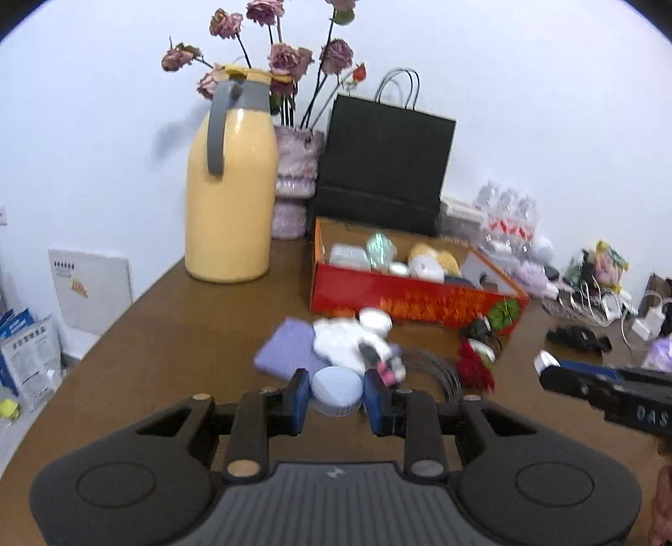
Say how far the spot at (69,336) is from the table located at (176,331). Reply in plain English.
Just about 1.09 m.
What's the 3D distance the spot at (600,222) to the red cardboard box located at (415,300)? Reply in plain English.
Around 0.81 m, point to point.
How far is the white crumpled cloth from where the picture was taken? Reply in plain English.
Its depth is about 0.32 m.
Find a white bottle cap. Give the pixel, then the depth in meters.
(337,388), 0.14 m
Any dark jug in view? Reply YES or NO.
NO
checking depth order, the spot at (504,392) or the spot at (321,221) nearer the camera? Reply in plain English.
The spot at (504,392), I think.
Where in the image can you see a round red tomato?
I can't spot any round red tomato.
